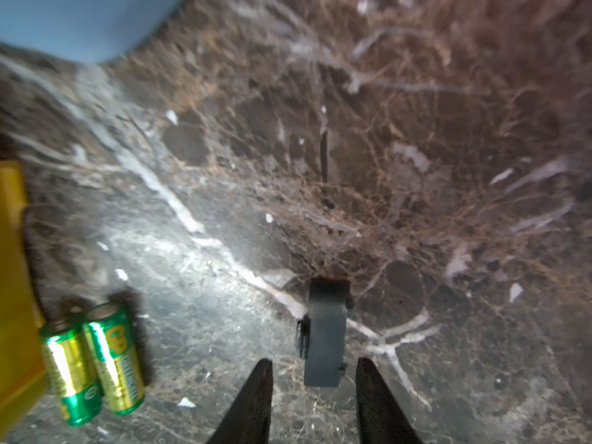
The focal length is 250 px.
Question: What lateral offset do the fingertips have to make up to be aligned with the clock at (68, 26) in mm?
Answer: left by 54

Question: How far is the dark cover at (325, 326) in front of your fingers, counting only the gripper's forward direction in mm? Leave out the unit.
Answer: 18

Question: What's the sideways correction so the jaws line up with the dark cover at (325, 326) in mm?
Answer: right by 5

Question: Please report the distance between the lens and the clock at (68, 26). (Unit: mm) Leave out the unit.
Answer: 55

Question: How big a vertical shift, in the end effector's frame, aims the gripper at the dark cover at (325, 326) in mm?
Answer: up by 2

